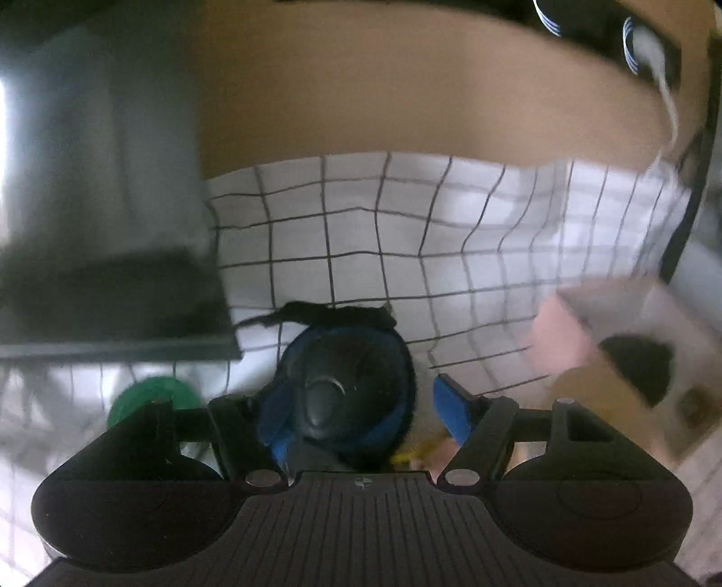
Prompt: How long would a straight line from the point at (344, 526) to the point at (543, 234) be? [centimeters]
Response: 36.1 cm

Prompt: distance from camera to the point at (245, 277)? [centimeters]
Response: 26.1 cm

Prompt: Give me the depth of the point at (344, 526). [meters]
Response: 0.047 m

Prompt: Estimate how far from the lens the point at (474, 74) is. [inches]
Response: 9.3 in

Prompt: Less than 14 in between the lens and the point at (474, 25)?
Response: Yep

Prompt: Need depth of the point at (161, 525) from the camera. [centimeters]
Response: 4.1 cm

